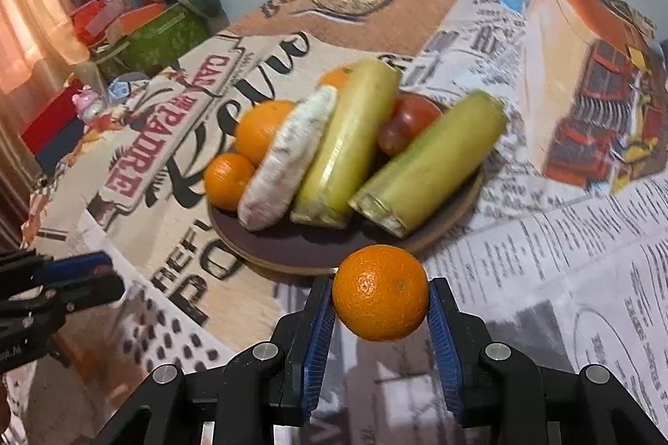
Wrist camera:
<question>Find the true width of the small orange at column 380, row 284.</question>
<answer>About 3.2 cm.</answer>
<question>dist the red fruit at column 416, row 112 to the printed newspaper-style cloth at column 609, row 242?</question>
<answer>Roughly 14.7 cm in a straight line.</answer>
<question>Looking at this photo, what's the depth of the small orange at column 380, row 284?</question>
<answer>It's 10.4 cm away.</answer>
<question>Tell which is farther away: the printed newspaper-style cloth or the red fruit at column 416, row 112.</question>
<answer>It would be the red fruit.</answer>
